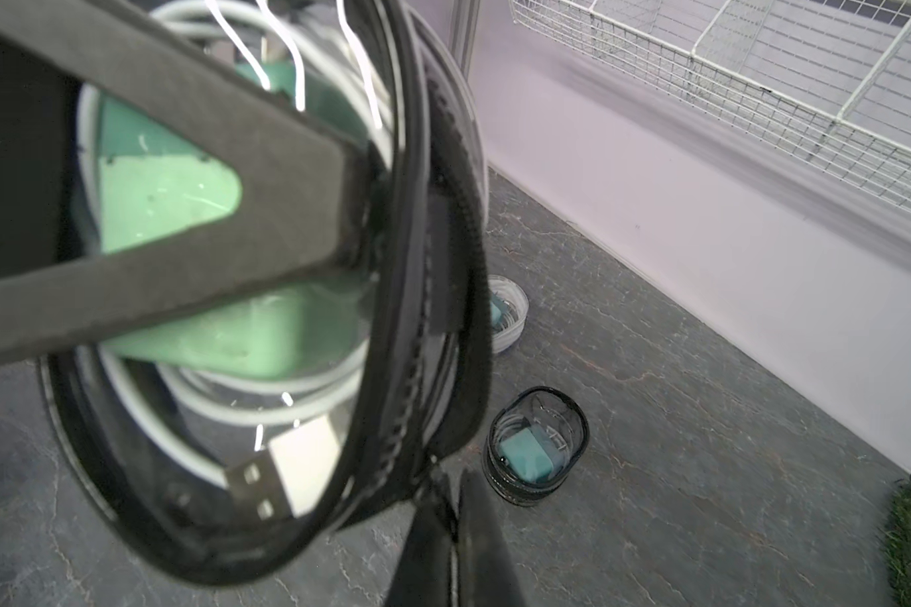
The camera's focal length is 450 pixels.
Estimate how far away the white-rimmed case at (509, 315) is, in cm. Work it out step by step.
Real size ~ 7.6 cm
Edges: (508, 279), (511, 345)
Apparent size = sqrt((511 - 508)**2 + (345 - 279)**2) = 66 px
Distance from the camera = focal length * real size / apparent size = 450 * 7.6 / 66 = 51.8 cm
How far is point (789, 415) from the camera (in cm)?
51.2
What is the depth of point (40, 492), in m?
0.36
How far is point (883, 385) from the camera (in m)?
0.47
